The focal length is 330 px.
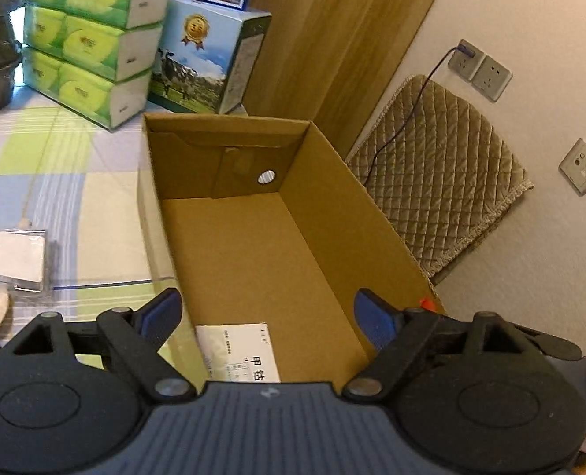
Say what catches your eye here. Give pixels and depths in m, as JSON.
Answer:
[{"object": "white medicine box", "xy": [237, 352], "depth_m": 0.286}, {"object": "cardboard box", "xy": [337, 215], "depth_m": 0.385}]

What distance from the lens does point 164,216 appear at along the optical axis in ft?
1.24

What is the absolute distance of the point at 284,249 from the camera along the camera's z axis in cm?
42.5

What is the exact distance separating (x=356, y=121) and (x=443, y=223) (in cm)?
42.1

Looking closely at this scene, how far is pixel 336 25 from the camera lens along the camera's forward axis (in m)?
0.63

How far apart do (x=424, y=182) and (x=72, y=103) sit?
746 millimetres

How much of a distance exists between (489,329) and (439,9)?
0.91 meters

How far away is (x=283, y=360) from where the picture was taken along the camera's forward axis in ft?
1.07

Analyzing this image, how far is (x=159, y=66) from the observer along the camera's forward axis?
1.524 feet

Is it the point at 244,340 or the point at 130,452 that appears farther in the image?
the point at 244,340

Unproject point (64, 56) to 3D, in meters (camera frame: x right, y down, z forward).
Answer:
(-0.351, -0.276, 0.358)

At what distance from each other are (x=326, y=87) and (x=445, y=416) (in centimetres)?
83.6

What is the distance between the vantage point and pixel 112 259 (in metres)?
0.32

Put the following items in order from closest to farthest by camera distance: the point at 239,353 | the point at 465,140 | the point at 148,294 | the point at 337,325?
the point at 239,353 < the point at 148,294 < the point at 337,325 < the point at 465,140

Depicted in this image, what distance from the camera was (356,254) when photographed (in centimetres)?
36.7

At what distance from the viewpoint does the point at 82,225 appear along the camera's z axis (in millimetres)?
326

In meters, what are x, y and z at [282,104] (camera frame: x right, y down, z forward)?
(-0.024, -0.328, 0.762)
